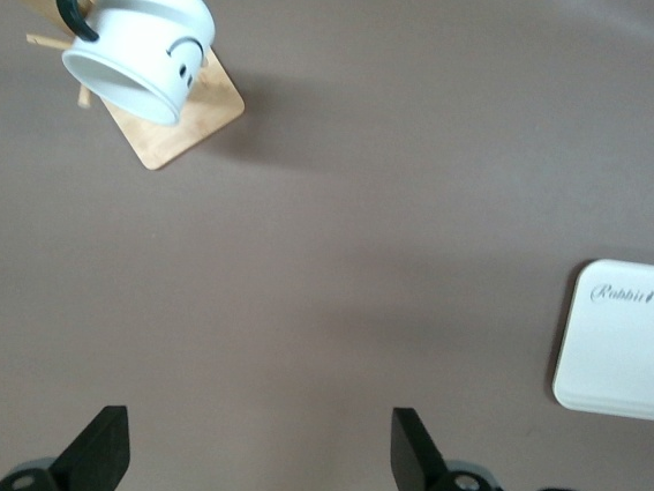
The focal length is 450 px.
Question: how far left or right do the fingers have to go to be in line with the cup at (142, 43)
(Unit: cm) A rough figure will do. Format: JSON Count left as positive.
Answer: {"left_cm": 10}

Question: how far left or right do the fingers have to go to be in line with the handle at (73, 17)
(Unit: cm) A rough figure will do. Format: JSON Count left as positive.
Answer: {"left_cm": 14}

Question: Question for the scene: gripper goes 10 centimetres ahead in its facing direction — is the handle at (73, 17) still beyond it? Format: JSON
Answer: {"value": true}

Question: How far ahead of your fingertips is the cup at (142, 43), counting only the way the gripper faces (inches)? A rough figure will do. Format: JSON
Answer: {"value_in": 7}

